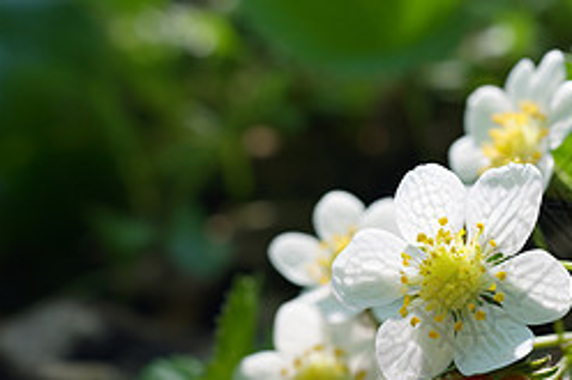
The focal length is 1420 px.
Could you estimate how far the point at x=300, y=335 is from the camera?
Options: 17.1 in | 25.0 in | 8.0 in | 11.7 in
=> 8.0 in
How far is the white strawberry flower at x=455, y=275 away from the point at x=42, y=321?
Options: 9.0 in | 3.6 in | 5.7 in | 2.2 in
=> 5.7 in
I'm wondering how far the flower petal at x=506, y=206 is from the green leaf at x=217, y=376.
Options: 0.6 in | 1.3 in | 2.5 in
=> 2.5 in
Quick check: how far is the point at x=561, y=169 from the yellow flower center at x=450, y=279?
Options: 0.6 in | 1.9 in | 0.4 in | 1.1 in
=> 1.1 in
Can you tell how far the white strawberry flower at x=455, y=275 is from the camera?
Options: 11.2 in | 6.8 in
=> 6.8 in
Give me the range from the camera to the green leaf at x=217, y=376.
Options: 8.4 in | 5.3 in
=> 8.4 in
Distance between the point at x=337, y=210 and the point at x=300, y=335 please
=> 0.7 in.
Guess how far the point at x=561, y=169 is from the lens.
Options: 7.5 in | 11.1 in
=> 7.5 in
